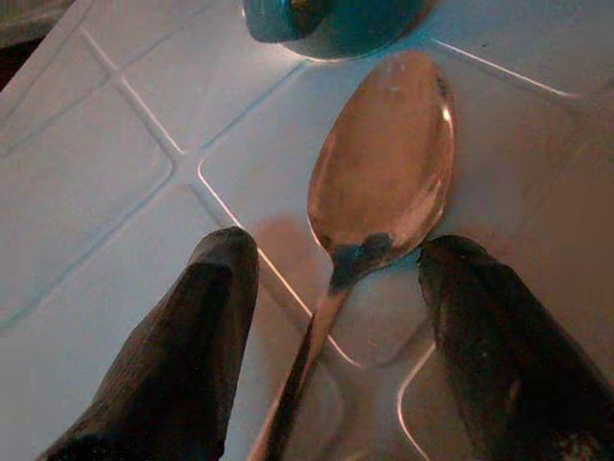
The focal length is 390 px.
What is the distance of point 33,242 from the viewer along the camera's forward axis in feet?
0.503

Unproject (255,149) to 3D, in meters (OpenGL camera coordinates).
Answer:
(-0.019, 0.028, -0.142)

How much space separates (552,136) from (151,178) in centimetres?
13.8

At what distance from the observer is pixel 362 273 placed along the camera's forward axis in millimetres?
106

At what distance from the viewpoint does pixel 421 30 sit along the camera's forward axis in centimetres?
14.5

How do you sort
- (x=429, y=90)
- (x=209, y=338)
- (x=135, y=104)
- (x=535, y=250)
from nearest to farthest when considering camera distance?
1. (x=209, y=338)
2. (x=535, y=250)
3. (x=429, y=90)
4. (x=135, y=104)

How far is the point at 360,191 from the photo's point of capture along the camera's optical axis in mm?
111

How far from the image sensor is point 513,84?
0.399 feet

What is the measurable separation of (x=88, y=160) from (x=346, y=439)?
0.157 metres

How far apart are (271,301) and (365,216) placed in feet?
0.115

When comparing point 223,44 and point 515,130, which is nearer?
point 515,130

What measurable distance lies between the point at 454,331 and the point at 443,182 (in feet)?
0.141

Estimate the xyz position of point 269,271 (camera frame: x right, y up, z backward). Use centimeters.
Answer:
(-1.1, -1.4, -11.5)

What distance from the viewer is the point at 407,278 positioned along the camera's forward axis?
0.106m

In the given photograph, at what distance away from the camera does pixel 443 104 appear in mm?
118

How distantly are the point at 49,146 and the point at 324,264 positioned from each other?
15.7 centimetres

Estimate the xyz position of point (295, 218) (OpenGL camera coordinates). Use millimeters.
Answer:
(-3, 2, -119)

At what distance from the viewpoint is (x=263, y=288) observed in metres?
0.111

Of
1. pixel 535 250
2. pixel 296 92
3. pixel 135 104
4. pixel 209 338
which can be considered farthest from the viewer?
pixel 135 104

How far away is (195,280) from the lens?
0.240 feet

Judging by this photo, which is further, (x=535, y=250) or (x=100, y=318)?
(x=100, y=318)

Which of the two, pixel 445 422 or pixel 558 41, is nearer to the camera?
pixel 445 422

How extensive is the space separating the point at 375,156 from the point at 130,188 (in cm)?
9.8
